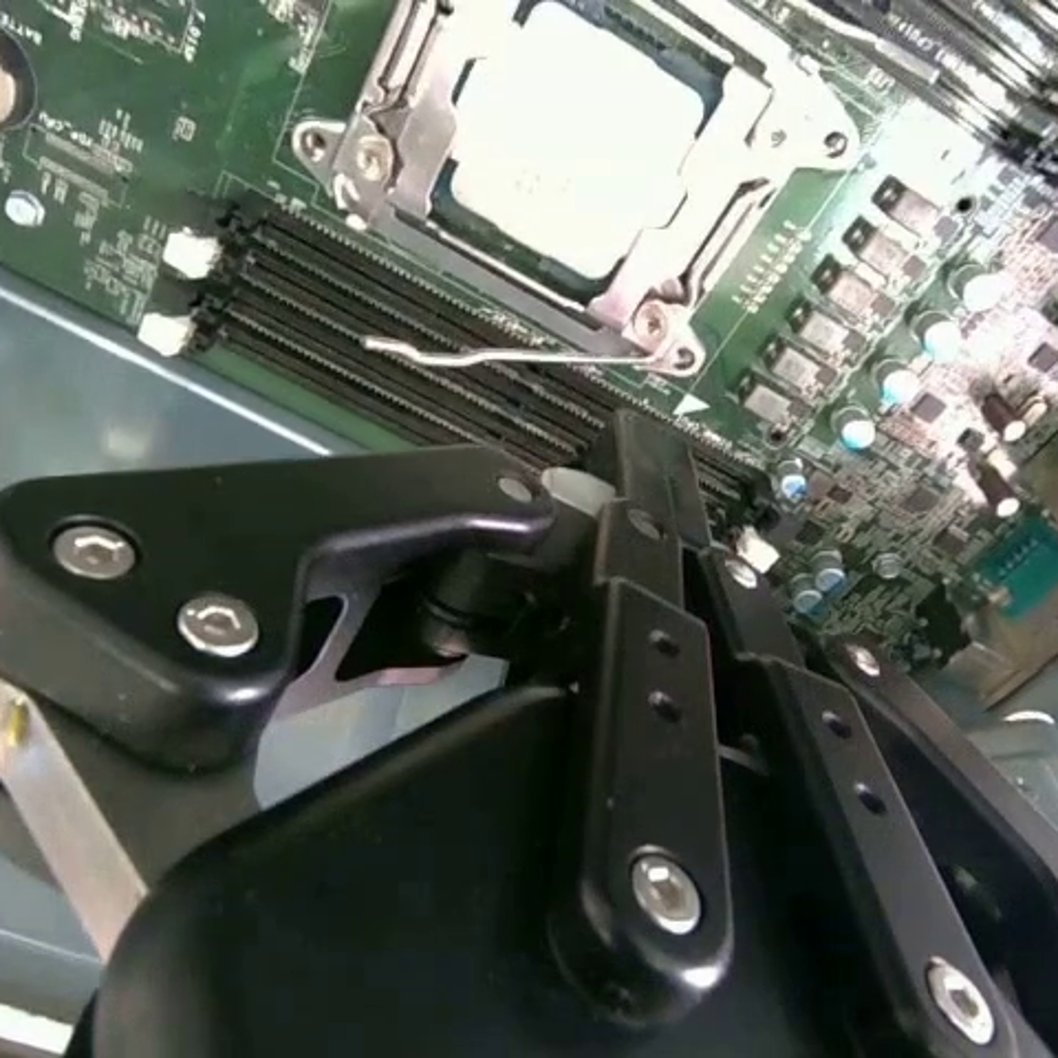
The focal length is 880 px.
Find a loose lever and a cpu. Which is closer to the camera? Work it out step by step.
Loose lever: at (499, 358), depth ≈ 20.8 cm
Cpu: at (571, 128), depth ≈ 17.4 cm
Comparison: 17.4 < 20.8
Closer: cpu
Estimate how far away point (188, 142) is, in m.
0.186
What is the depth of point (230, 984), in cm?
5.1
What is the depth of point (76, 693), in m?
0.069
